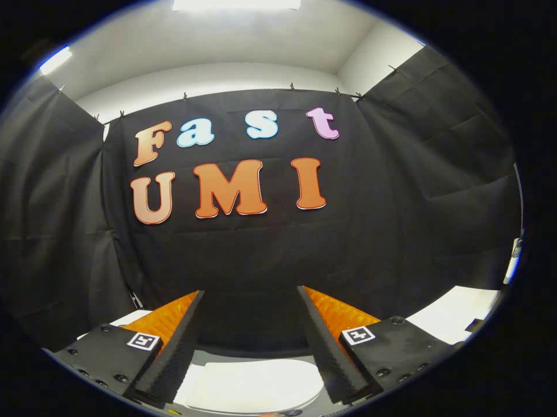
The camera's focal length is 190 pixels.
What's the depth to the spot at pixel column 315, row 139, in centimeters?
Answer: around 115.6 centimeters
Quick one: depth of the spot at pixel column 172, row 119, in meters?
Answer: around 1.040 meters
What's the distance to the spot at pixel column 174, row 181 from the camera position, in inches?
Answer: around 38.5 inches
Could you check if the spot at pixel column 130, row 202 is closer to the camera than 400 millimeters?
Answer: no
